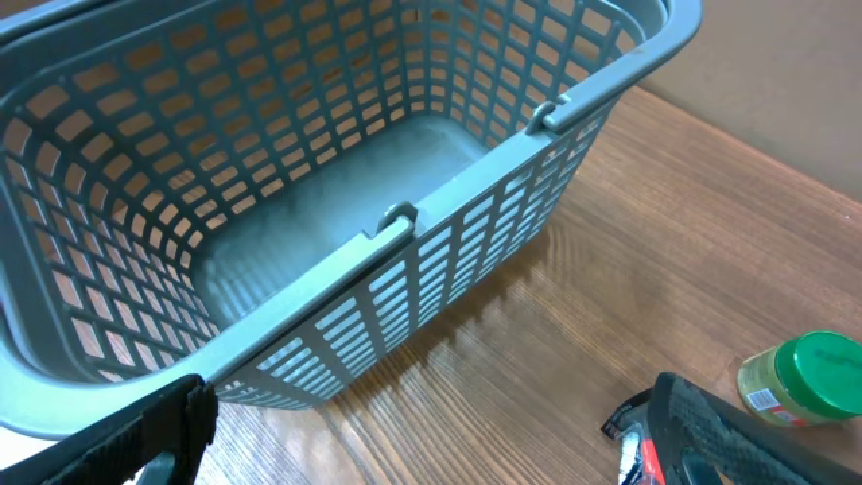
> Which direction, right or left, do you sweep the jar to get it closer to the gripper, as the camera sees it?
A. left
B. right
A.
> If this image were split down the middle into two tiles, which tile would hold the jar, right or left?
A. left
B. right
B.
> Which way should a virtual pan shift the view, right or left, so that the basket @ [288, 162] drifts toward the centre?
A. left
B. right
A.
